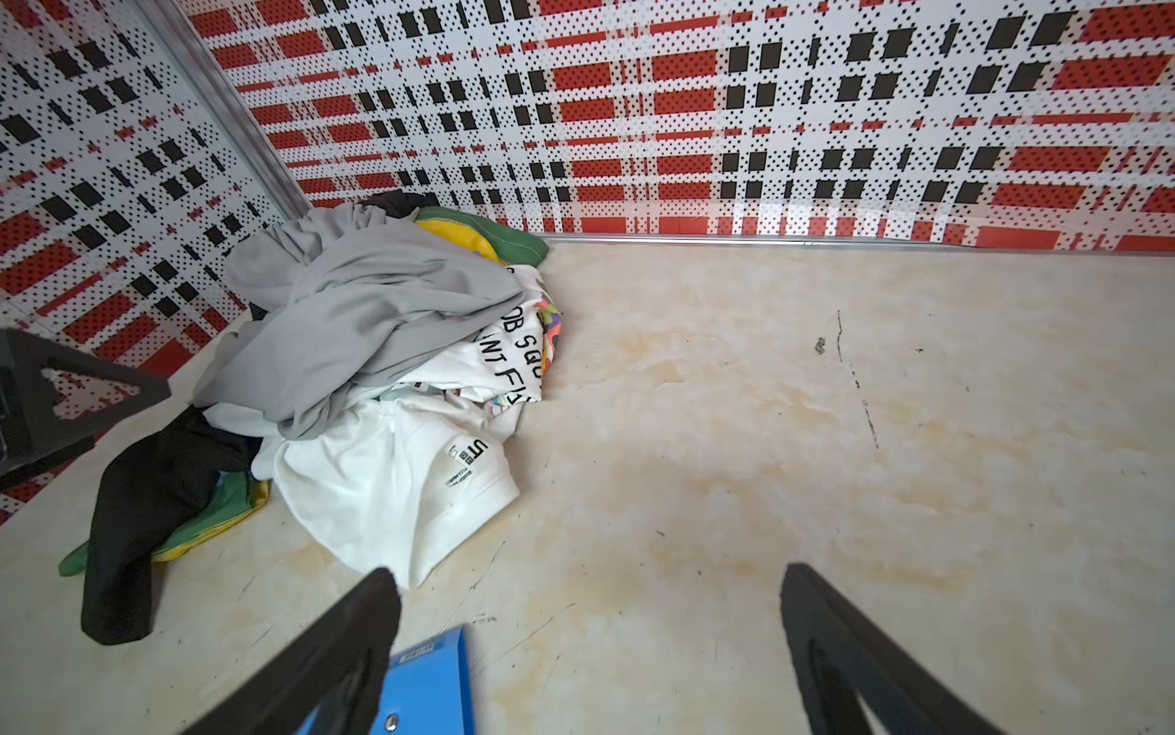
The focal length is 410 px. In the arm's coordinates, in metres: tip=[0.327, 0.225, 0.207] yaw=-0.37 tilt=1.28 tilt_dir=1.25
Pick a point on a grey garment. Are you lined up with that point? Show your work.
Grey garment: pixel (377, 294)
Spot straight below the gripper: (646, 723)
Offset right in the picture ≈ -0.182 m
Offset up in the picture ≈ 0.237 m
Picture right, in the arm's axes = (cos(yaw), sin(yaw)) = (cos(-0.37), sin(-0.37)) = (0.932, -0.362)
Picture up, in the arm's axes = (-sin(yaw), cos(yaw)) = (0.362, 0.932)
Move = offset right × picture right + offset up × picture up = -0.182 × (0.932, -0.362) + 0.237 × (0.362, 0.932) = (-0.084, 0.287) m
Goal = tip + move = (0.327, 0.225) + (-0.084, 0.287) = (0.243, 0.512) m
Distance to move = √((-0.084)² + 0.287²) = 0.299 m
Lined up (within 0.02 m)? 0.299 ≥ 0.02, so no
